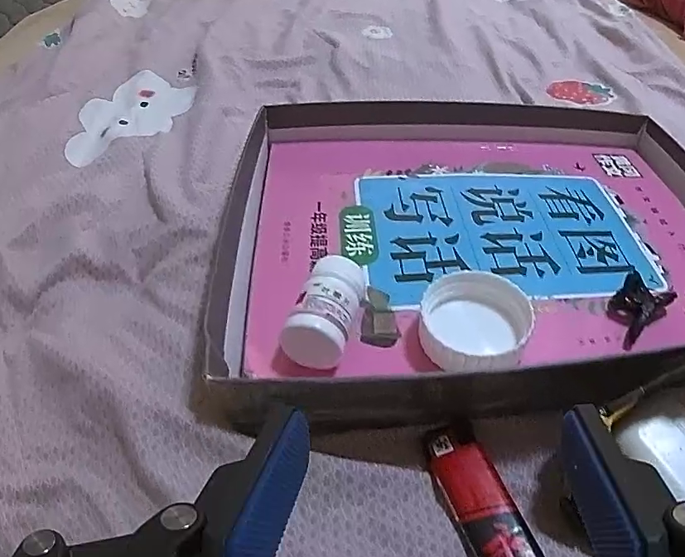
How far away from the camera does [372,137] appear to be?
1.146ft

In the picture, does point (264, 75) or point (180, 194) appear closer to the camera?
point (180, 194)

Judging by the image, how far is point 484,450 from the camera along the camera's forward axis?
18.9cm

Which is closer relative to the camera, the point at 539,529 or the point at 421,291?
the point at 539,529

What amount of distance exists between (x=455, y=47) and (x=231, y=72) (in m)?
0.231

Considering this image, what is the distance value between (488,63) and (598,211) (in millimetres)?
252

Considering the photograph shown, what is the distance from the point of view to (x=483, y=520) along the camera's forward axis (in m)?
0.165

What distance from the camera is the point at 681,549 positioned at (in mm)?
58

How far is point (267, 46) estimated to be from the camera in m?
0.496

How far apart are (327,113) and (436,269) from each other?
0.151m

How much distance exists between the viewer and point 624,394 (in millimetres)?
172

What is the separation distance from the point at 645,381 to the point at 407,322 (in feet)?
0.362

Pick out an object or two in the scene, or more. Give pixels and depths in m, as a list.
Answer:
- white pill bottle (321, 311): 0.201 m
- white cap (477, 319): 0.216 m
- red lighter (489, 521): 0.163 m
- white earbud case (675, 453): 0.168 m
- shallow dark box (503, 386): 0.180 m
- black hair clip (641, 302): 0.218 m

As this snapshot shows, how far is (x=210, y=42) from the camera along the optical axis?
49.9cm

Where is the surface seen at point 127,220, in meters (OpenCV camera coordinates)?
(-0.133, -0.035, 0.292)

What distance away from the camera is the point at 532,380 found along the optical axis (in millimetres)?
178

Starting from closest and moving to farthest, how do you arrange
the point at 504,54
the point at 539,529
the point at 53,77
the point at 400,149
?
the point at 539,529 < the point at 400,149 < the point at 53,77 < the point at 504,54

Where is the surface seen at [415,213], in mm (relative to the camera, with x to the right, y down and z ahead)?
(42, -38, 290)
